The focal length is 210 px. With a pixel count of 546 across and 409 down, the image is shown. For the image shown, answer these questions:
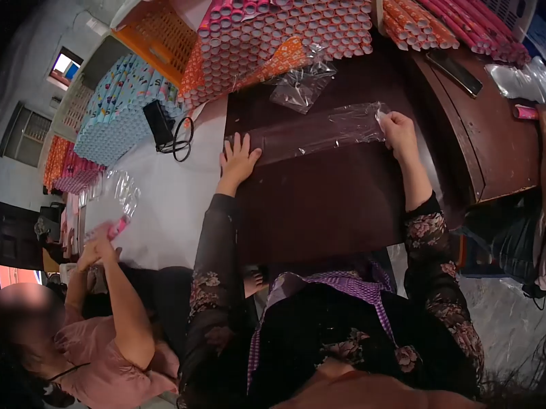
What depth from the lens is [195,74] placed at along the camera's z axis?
57.3cm

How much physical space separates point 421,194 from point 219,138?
0.55 meters

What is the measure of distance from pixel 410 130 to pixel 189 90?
63.5 cm

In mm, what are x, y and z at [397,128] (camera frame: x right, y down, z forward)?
(225, -141, 316)

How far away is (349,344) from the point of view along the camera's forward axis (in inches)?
6.44

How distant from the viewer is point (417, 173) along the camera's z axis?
308 millimetres

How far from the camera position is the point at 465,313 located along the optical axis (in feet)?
0.52

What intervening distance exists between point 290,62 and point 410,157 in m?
0.40

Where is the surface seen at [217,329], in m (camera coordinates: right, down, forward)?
(-0.084, 0.180, 0.257)

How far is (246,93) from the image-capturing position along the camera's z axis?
617 mm

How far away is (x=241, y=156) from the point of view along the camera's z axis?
52.0 centimetres

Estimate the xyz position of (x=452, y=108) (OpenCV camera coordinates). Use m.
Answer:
(0.374, -0.209, 0.286)

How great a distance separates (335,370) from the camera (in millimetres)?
157

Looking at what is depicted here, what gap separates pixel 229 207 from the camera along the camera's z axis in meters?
0.47

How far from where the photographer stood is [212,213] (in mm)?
444

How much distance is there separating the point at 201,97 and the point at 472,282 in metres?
1.64
